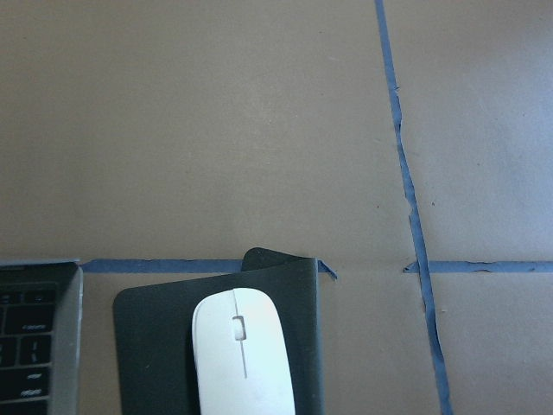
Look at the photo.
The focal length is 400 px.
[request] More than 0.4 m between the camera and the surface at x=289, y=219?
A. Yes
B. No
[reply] B
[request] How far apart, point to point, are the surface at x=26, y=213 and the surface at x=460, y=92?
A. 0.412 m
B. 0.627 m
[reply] A
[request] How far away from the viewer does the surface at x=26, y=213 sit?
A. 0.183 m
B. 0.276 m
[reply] B
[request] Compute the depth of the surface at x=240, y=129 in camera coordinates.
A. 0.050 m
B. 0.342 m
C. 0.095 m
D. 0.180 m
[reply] B
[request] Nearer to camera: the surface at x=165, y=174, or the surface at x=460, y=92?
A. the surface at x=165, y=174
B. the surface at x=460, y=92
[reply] A
